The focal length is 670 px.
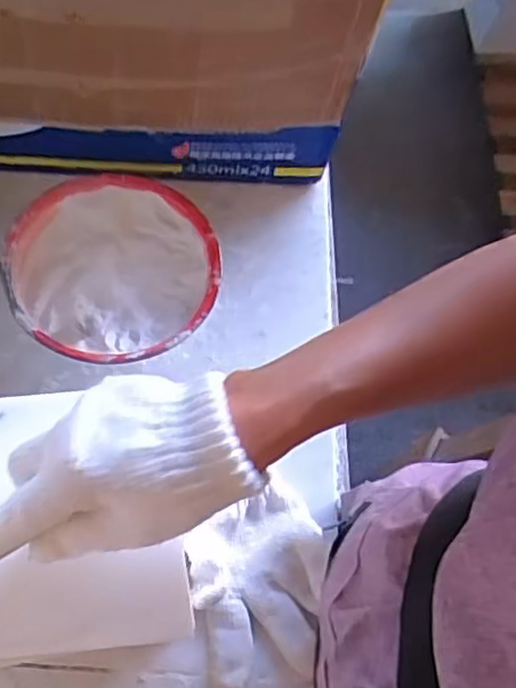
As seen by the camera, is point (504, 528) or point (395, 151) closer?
point (504, 528)

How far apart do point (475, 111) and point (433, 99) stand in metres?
0.099

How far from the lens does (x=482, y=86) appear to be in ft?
5.298

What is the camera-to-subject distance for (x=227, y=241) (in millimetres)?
617

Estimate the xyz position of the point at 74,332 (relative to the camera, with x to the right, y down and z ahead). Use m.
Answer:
(-0.143, -0.007, 0.508)

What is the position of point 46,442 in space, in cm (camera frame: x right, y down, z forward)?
(-10.3, 4.8, 30.9)

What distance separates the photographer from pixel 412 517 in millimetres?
403

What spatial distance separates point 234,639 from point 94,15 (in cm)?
42.9

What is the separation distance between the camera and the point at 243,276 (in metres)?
0.596

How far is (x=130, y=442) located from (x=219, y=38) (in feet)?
1.060

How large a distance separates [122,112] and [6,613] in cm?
39.2

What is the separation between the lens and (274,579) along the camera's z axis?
465 mm

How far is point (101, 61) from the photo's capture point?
0.505m

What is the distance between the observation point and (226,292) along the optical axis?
0.583m

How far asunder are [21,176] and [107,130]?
0.100 metres

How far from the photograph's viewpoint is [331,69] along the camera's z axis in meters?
0.545

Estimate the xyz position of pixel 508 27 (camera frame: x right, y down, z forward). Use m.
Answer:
(0.446, -0.570, 1.490)

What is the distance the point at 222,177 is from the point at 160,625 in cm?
41.0

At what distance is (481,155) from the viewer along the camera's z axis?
1709 millimetres
